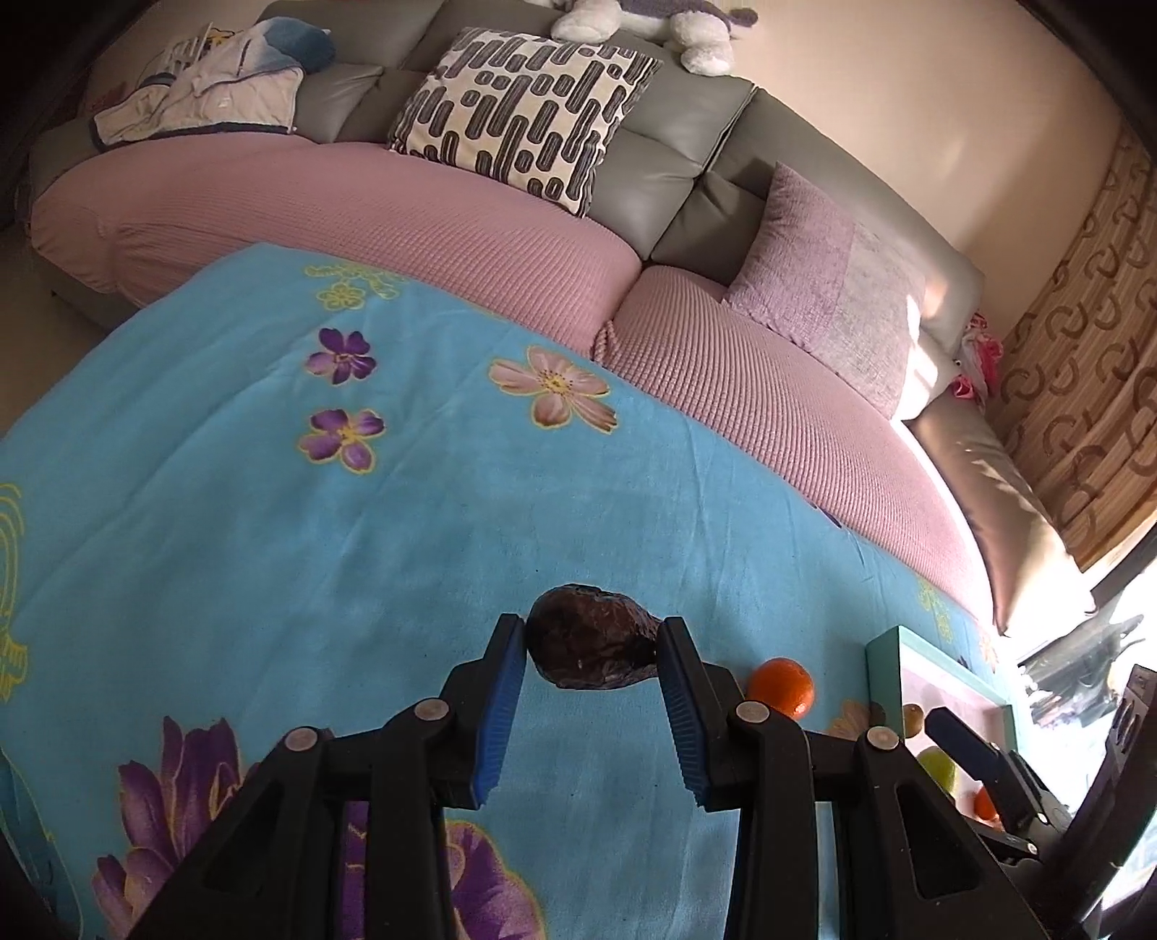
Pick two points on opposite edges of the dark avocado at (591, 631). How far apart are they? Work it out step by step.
Real size: about 2.9 cm
Endpoints: (587, 689), (595, 586)
Apparent size = sqrt((595 - 587)^2 + (689 - 586)^2) = 103 px
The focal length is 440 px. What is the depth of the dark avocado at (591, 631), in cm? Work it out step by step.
Depth = focal length * real size / apparent size = 440 * 2.9 / 103 = 12.4 cm
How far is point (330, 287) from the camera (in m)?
0.241
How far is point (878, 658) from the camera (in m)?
0.251
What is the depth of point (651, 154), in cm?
65.2
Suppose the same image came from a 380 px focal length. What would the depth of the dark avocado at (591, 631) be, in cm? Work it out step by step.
Depth = focal length * real size / apparent size = 380 * 2.9 / 103 = 10.7 cm
